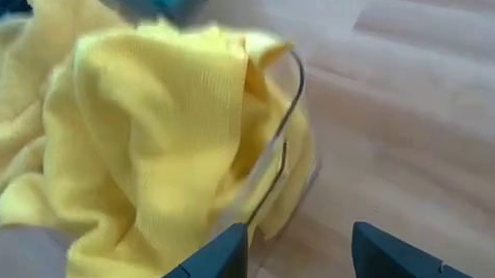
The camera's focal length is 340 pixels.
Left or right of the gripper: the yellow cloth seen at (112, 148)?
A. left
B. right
A. left
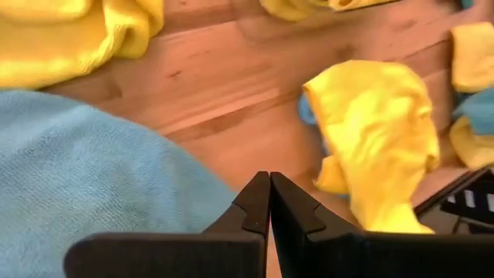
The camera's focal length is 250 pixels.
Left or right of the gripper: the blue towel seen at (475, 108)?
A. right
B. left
A. right
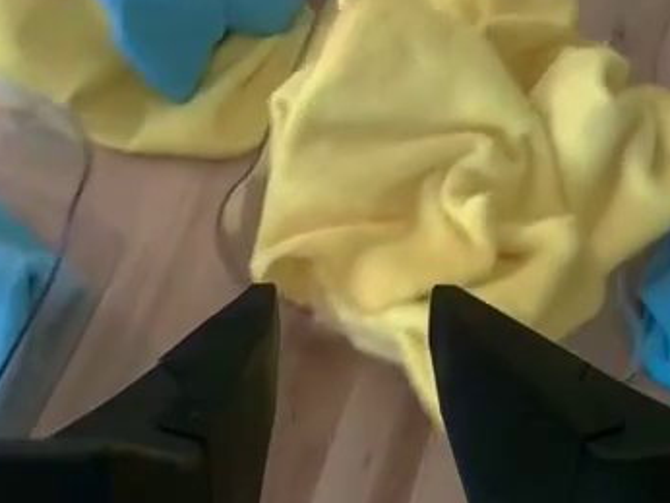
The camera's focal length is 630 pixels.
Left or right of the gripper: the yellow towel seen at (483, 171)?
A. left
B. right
B. right
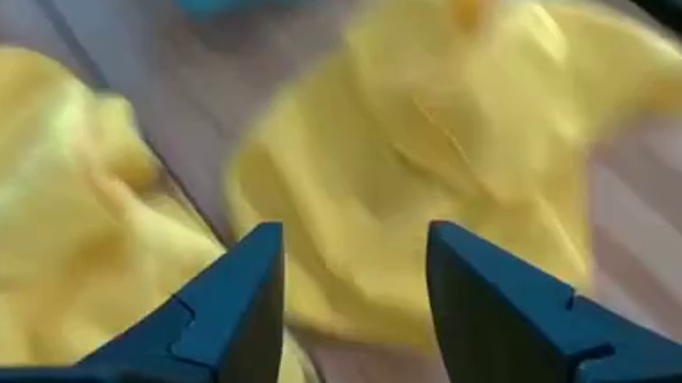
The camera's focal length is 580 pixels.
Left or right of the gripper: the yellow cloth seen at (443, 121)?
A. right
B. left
A. right
